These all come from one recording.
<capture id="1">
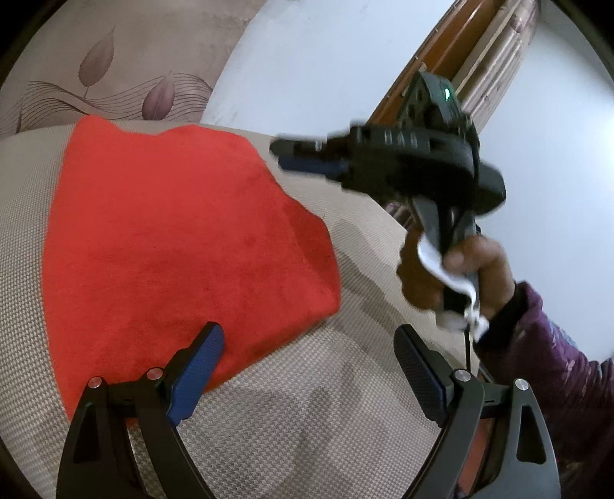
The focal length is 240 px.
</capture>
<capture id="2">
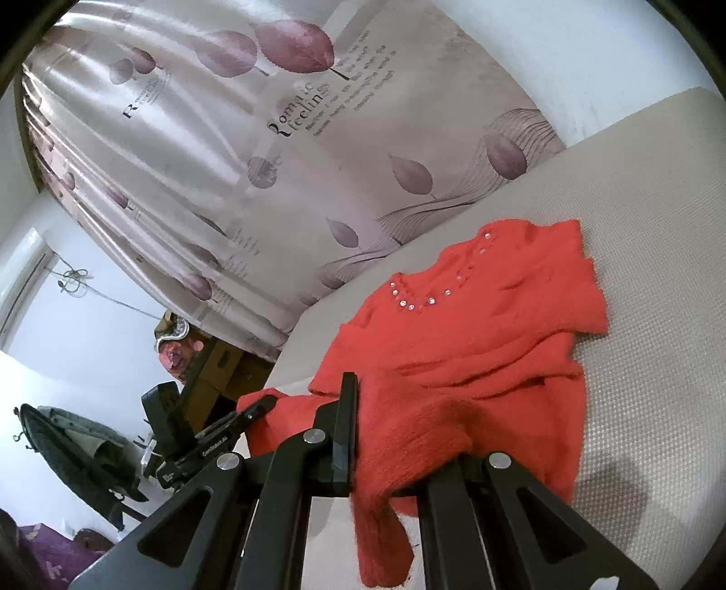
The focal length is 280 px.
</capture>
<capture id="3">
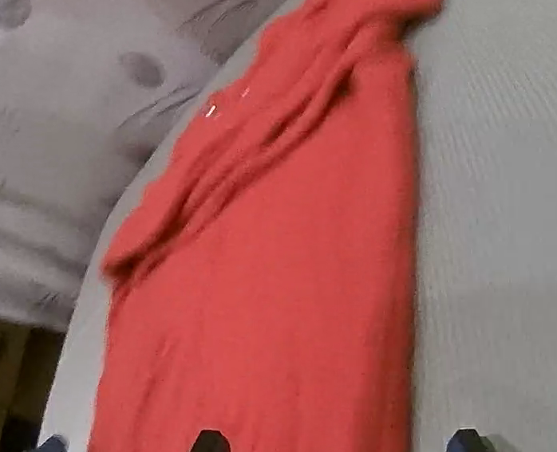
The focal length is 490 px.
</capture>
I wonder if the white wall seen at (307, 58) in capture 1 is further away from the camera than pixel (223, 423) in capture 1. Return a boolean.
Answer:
True
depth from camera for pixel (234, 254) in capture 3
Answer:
Around 0.27 m
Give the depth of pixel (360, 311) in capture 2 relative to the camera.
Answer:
Around 0.49 m
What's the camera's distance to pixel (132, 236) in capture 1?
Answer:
Around 0.12 m
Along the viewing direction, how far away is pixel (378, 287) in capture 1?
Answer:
Around 0.25 m
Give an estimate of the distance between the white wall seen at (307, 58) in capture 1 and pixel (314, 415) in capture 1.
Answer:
Around 0.58 m
